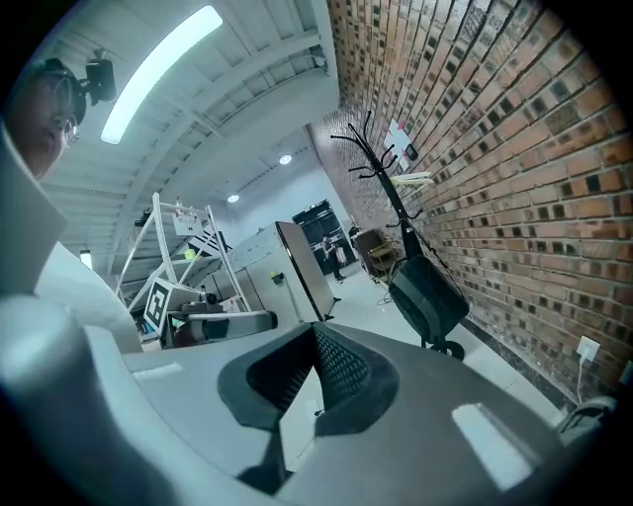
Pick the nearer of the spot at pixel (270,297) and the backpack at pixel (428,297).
Looks like the backpack at pixel (428,297).
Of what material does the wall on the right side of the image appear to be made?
Brick
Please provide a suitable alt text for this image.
Fisheye view of a room with a brick wall, a coat rack and a dark mesh-lined object in the foreground.
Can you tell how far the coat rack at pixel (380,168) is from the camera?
It's roughly 74.2 centimetres from the lens.
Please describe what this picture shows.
The picture is a wide-angle view of an indoor space with a dark, mesh-lined object on a grey surface in the foreground, a black coat rack holding a dark bag beside a brick wall, and part of a person's face at the upper left.
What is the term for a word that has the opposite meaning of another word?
An antonym
